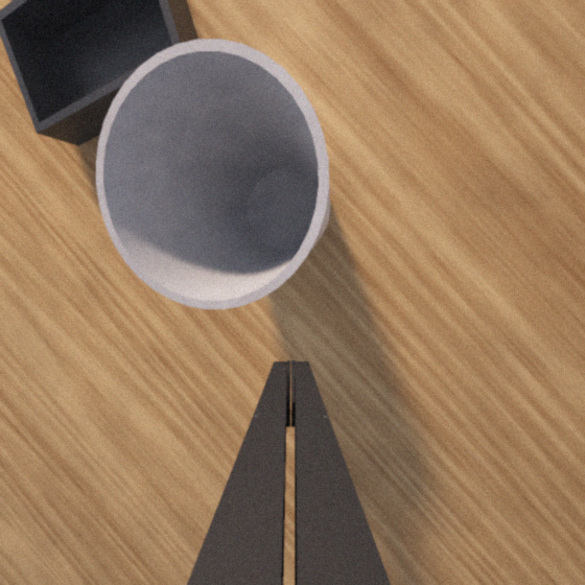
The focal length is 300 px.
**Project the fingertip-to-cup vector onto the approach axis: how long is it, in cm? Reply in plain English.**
8.2 cm ahead.

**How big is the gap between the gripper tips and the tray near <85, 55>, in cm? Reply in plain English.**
That's about 25.4 cm.

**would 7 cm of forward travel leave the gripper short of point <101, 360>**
yes

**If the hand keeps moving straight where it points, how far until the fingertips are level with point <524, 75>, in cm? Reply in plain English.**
Something like 11.4 cm.

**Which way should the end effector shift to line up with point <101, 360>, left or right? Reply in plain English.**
Left.

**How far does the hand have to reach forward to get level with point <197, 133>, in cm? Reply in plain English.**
6.5 cm.

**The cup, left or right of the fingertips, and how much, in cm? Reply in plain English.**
I'd say 4.0 cm left.

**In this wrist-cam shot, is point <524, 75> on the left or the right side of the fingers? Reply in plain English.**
Hmm, right.

